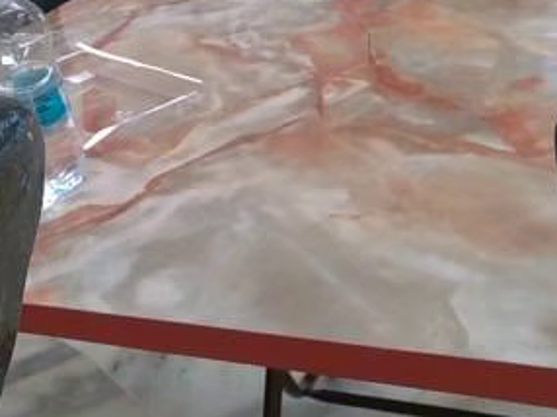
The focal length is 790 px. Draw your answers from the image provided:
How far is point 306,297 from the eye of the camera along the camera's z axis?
0.342 metres

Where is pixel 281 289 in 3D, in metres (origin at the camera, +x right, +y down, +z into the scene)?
(-0.001, 0.035, 0.348)

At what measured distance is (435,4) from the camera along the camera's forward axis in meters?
0.684

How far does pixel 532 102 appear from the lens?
1.578 feet

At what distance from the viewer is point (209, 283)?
1.177ft

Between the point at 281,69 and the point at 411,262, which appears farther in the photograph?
the point at 281,69

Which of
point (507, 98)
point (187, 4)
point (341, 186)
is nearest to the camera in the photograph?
point (341, 186)

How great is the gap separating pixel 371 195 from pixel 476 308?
4.04 inches

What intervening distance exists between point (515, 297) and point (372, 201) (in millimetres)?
99

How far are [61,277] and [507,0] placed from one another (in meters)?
0.462

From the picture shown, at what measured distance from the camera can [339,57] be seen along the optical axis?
0.596 m

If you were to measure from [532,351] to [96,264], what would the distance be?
0.201 meters

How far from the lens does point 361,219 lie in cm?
39.1

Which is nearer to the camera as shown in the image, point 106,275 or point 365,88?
point 106,275

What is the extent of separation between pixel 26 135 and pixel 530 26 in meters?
0.572

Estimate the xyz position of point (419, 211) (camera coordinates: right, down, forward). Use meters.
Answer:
(0.066, 0.001, 0.390)

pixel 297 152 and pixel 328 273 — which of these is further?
pixel 297 152

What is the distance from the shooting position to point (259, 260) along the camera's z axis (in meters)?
0.371

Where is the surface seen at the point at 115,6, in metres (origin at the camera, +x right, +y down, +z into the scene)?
(-0.186, -0.227, 0.863)

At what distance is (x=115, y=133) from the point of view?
1.715 ft

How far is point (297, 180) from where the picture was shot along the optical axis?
433 millimetres

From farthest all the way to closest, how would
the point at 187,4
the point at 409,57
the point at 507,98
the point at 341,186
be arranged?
the point at 187,4, the point at 409,57, the point at 507,98, the point at 341,186

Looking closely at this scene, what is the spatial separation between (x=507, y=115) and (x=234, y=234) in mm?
185
